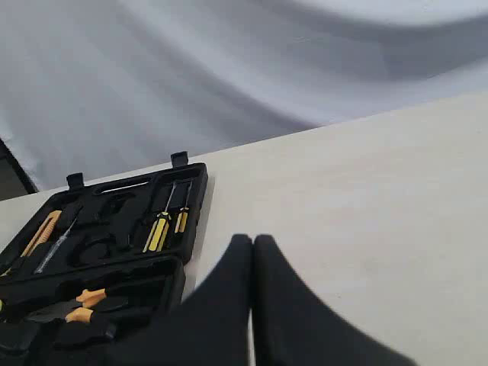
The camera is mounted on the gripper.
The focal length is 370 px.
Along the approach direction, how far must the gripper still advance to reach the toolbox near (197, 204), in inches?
14.5 inches

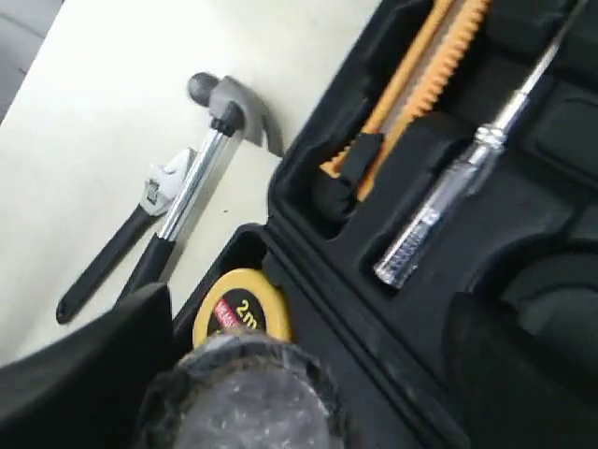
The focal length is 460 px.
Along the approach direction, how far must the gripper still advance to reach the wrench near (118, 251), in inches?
8.4 inches

